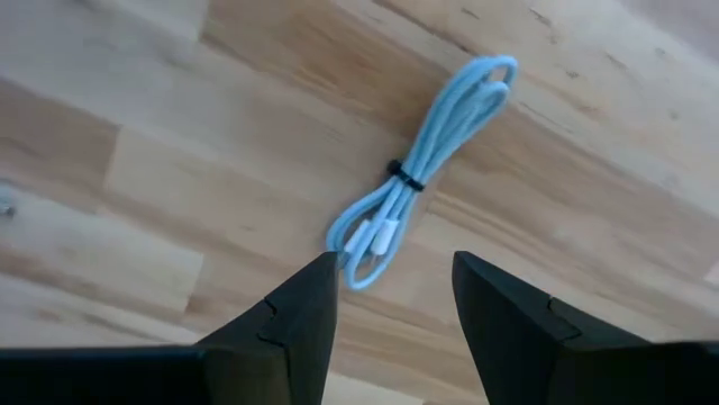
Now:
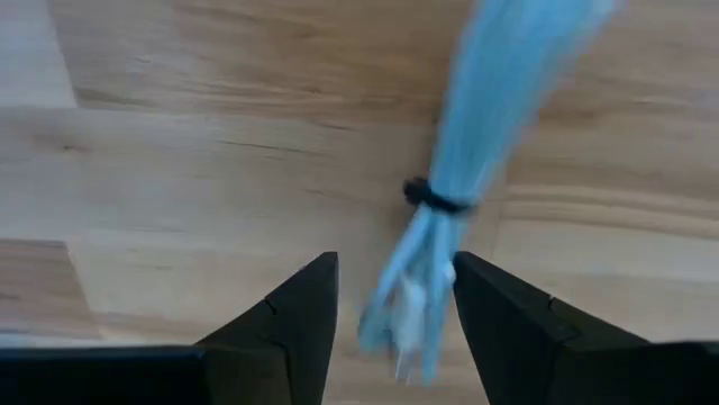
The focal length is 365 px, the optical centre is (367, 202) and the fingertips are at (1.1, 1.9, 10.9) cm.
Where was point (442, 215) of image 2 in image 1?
[404, 187]
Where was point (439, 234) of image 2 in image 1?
[394, 202]
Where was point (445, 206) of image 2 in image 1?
[408, 182]
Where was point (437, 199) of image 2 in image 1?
[405, 176]
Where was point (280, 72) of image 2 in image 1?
[337, 77]
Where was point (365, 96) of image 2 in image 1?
[379, 110]
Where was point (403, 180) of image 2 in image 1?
[384, 162]
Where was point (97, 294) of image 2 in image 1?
[120, 175]
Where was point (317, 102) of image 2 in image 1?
[351, 103]
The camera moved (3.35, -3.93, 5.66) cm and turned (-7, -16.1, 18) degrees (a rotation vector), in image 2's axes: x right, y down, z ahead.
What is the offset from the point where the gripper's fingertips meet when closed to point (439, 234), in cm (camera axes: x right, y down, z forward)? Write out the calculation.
In image 1: (394, 202)
Lens distortion: small
With the camera's turn undone = (394, 202) rotated by (7, 16.1, -18) degrees = (493, 130)
Disparity in y = 130 - 234 = -104 px
Pixels from centre = 130 - 202 = -72 px
Depth = (focal length * move down - pixels from centre * move ahead) / disparity = (365 * (-3.93) - (-72) * 5.66) / (-104) = (-1434.45 - (-407.52)) / (-104) = -1026.93 / (-104) = 9.9 cm
Right of the camera = (x - centre x) * depth / focal length = (439 - 367) * 9.9 / 365 = 2.0 cm
Down from the camera = (y - centre y) * depth / focal length = (234 - 202) * 9.9 / 365 = 0.9 cm
From the fingertips = (right, down, depth) - fingertips = (2.0, 0.9, 9.9) - (1.1, 1.9, 10.9) = (0.9, -1.0, -1.0) cm
Between the fingers? maybe
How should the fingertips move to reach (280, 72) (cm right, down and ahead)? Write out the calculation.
In image 1: (337, 77)
Lens distortion: small
With the camera's turn undone = (337, 77) rotated by (7, 16.1, -18) degrees = (393, 25)
Disparity in x = 393 - 280 = 113 px
Pixels from centre = 393 - 367 = 26 px
Depth = (focal length * move right - pixels from centre * move ahead) / disparity = (365 * 3.35 - 26 * 5.66) / 113 = (1222.75 - 147.16) / 113 = 1075.59 / 113 = 9.5 cm
Right of the camera = (x - centre x) * depth / focal length = (280 - 367) * 9.5 / 365 = -2.3 cm
Down from the camera = (y - centre y) * depth / focal length = (72 - 202) * 9.5 / 365 = -3.4 cm
From the fingertips = (right, down, depth) - fingertips = (-2.3, -3.4, 9.5) - (1.1, 1.9, 10.9) = (-3.4, -5.3, -1.4) cm
Between the fingers? no
